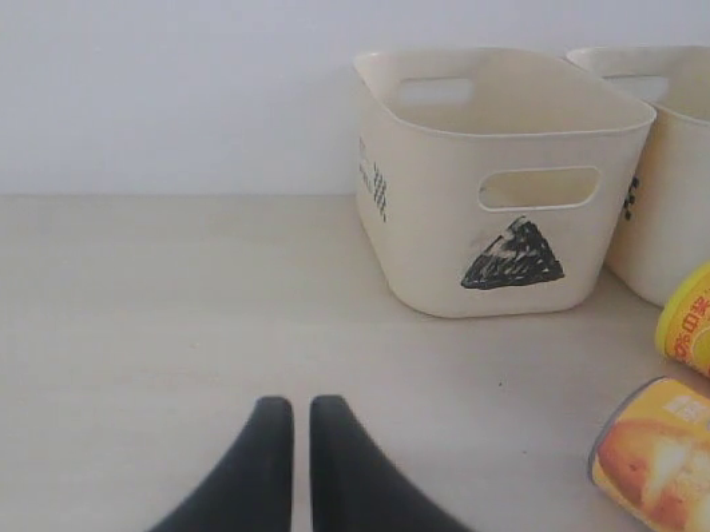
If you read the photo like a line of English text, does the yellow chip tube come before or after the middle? After
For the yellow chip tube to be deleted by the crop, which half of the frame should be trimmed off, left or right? Right
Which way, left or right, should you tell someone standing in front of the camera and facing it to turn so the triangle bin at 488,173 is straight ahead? Left
